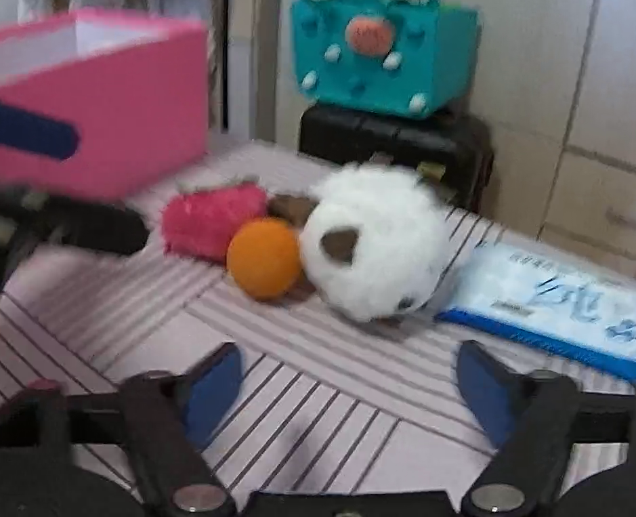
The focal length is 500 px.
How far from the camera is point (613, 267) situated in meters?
0.992

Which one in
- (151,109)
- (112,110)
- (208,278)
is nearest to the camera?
(208,278)

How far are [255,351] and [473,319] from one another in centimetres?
11.5

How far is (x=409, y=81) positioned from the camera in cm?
84.9

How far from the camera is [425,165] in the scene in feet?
2.891

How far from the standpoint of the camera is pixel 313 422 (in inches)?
8.35

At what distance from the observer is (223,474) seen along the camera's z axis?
18.7cm

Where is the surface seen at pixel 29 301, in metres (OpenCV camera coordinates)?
(-0.167, 0.026, 0.258)

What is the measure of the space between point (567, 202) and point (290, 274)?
91.6 centimetres

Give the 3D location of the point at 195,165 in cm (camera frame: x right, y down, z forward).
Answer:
(-10.2, -7.6, 40.7)

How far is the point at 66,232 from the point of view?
0.142m

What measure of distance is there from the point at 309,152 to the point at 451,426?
0.815 meters

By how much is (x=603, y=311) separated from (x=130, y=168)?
33.0 centimetres

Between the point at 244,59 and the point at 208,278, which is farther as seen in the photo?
the point at 244,59

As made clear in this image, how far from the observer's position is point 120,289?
0.274 m

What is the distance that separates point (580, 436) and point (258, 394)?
165mm

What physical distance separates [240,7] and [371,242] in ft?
4.292

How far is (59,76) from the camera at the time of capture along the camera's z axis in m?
0.265

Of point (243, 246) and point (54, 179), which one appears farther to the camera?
point (54, 179)

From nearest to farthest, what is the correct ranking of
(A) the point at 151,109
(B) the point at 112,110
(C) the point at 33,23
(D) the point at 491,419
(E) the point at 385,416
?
(D) the point at 491,419, (E) the point at 385,416, (B) the point at 112,110, (A) the point at 151,109, (C) the point at 33,23

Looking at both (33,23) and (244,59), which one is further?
(244,59)

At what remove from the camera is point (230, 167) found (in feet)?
1.342

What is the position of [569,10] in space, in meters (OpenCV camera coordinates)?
(0.476, -0.472, 0.793)
